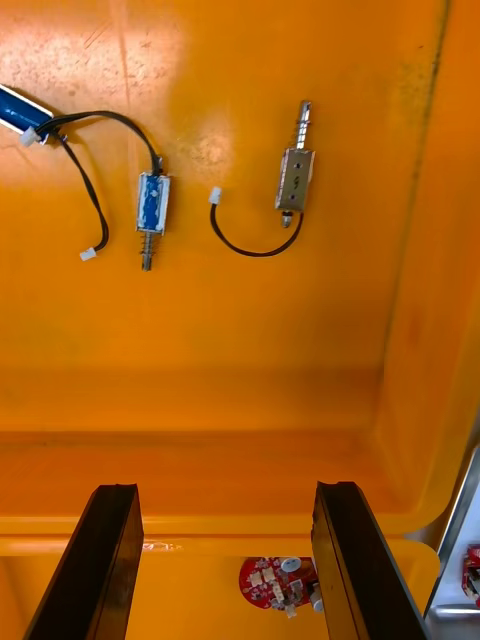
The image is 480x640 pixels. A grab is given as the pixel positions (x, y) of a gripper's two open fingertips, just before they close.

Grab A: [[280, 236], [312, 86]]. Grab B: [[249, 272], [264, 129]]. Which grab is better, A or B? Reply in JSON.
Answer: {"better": "A", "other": "slips"}

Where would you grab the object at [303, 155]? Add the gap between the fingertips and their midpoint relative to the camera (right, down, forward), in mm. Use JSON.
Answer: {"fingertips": [[259, 160], [328, 172]], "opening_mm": 37, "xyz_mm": [33, -75, 204]}

